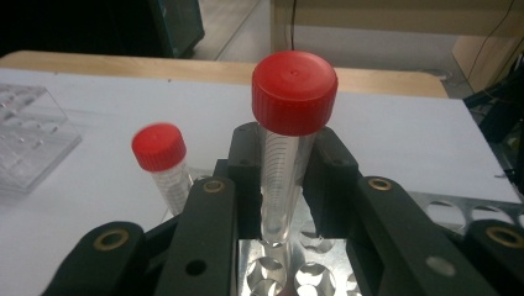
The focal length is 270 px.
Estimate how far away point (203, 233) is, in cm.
5.7
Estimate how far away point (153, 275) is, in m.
0.062
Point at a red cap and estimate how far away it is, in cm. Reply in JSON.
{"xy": [295, 82], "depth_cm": 6.2}
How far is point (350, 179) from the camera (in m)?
0.078
